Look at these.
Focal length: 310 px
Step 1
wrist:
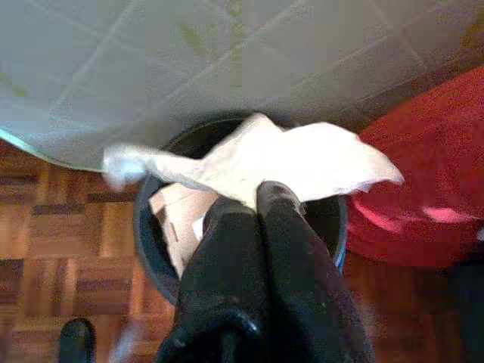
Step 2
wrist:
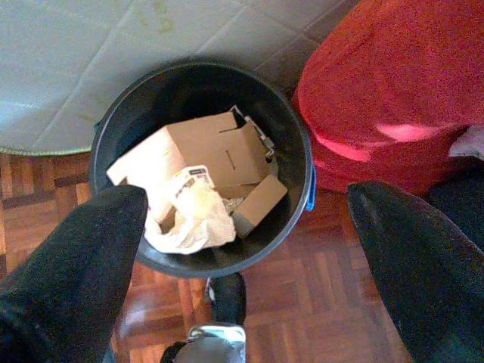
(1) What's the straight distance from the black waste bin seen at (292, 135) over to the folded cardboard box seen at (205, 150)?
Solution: 161mm
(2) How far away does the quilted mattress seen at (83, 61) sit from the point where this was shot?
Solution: 386mm
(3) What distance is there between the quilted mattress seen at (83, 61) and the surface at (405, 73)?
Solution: 366mm
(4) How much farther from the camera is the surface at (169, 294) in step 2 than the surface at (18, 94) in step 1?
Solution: 279mm
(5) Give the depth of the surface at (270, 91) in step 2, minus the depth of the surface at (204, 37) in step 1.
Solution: 128mm
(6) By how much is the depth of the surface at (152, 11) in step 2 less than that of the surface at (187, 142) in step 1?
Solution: 155mm
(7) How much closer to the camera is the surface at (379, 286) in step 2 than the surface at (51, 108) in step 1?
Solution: 346mm
